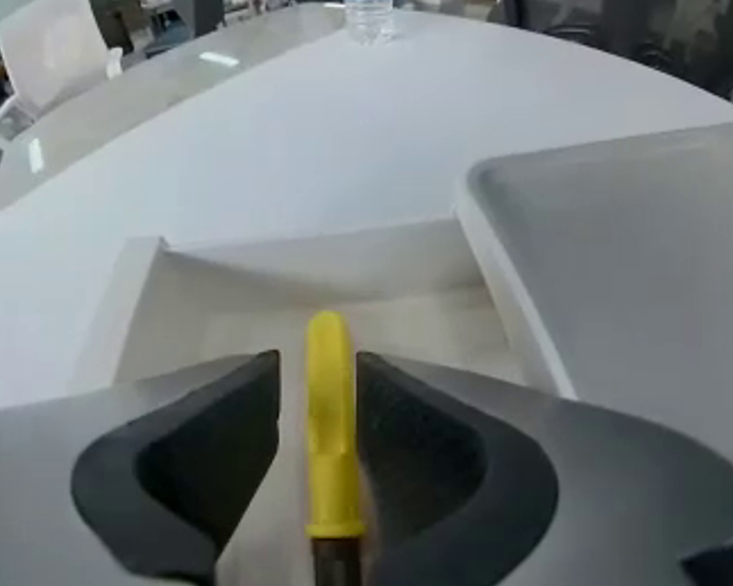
**Question:** which of pixel 62,32 and pixel 373,73 does the camera see from farther away
**Answer:** pixel 62,32

**Question:** depth of pixel 470,28
I need it in m.
**Answer:** 0.402

**Question:** Depth reading at pixel 386,67? I need it in m.
**Answer:** 0.329

**Question:** Am I right that pixel 293,110 is closer to the camera than pixel 71,5, or not? (Y/N)
**Answer:** Y

